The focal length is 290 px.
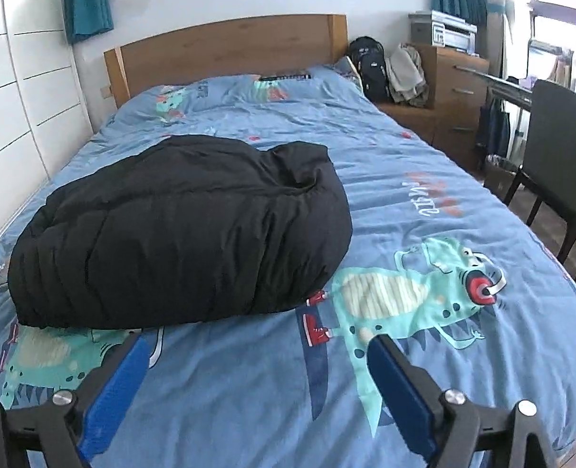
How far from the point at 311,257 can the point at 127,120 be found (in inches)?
57.69

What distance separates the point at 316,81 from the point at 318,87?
57 millimetres

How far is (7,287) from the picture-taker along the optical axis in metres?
0.423

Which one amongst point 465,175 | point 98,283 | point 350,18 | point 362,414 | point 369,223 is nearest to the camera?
point 362,414

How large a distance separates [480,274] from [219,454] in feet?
1.466

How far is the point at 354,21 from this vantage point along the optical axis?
1527 millimetres

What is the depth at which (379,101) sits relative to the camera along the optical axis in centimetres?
163.7

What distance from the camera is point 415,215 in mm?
539

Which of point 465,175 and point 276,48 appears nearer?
point 465,175

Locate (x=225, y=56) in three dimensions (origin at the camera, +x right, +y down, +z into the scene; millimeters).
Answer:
(-359, -1124, 1563)

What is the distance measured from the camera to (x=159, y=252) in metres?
0.306

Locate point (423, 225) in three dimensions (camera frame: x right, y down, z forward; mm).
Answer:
(256, -19, 513)

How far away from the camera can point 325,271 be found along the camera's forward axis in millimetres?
351

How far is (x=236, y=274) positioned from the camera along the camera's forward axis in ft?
1.037

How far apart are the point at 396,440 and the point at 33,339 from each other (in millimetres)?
558

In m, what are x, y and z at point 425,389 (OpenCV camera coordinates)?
(0.043, 0.045, 0.072)

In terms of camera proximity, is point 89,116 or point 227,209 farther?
point 89,116

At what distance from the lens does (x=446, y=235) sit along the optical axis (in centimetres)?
48.6

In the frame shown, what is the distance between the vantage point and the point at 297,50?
1.593 m

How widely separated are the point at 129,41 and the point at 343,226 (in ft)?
6.470

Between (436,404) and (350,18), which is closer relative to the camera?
(436,404)

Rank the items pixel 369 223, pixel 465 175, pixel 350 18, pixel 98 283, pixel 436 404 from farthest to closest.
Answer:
pixel 350 18
pixel 465 175
pixel 369 223
pixel 98 283
pixel 436 404

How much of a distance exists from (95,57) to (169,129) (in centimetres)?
114.5
